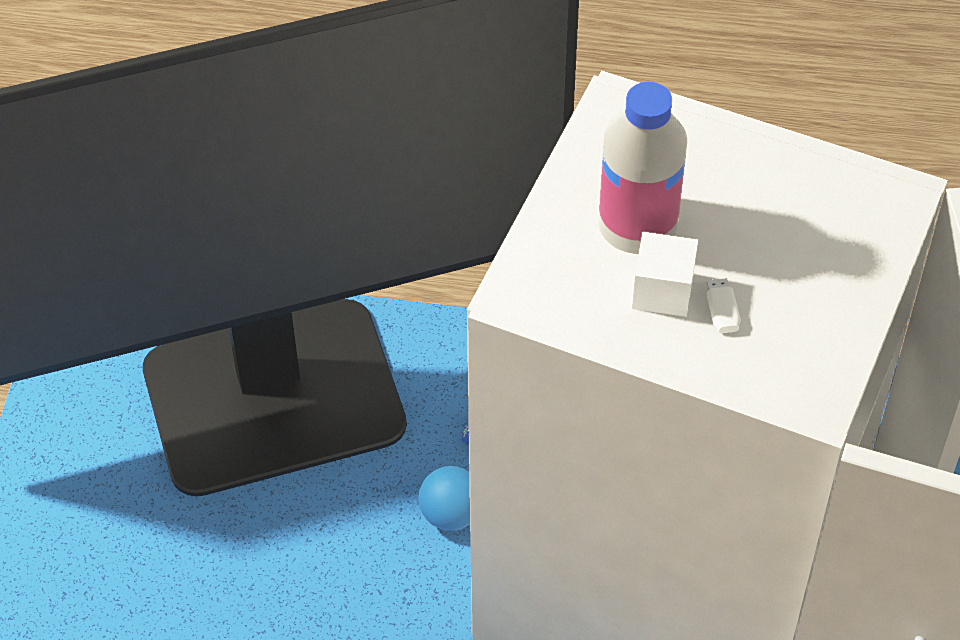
Q: Depth-wise, how much farther is the monitor near 271,214 than the bottle near 642,169?
A: Around 0.36 metres deeper.
Q: What depth would a depth sensor at the camera report for the plug near 723,306?
A: 1.41 metres or so.
Q: Need to know if point 453,195 is further from the camera than point 306,11.
A: no
Q: From where this photo was taken, how far away is the ball near 446,498?
A: Looks like 1.83 metres.
